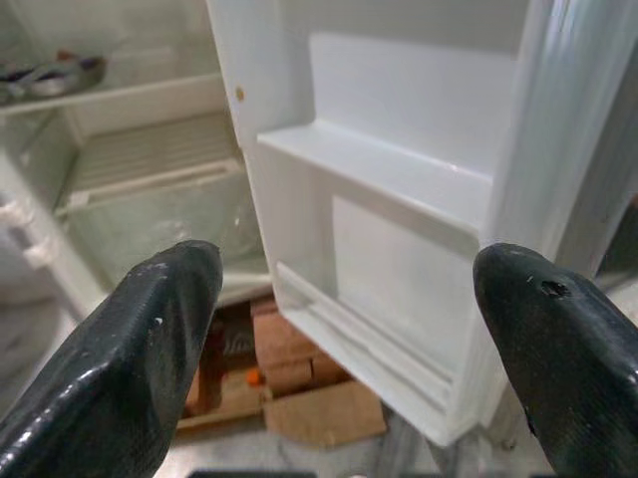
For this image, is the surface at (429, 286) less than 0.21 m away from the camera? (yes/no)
No
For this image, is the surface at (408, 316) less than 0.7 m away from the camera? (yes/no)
Yes
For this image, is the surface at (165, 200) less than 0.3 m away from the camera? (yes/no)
No
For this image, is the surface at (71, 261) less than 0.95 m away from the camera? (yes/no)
Yes
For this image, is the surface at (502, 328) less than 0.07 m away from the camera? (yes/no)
No
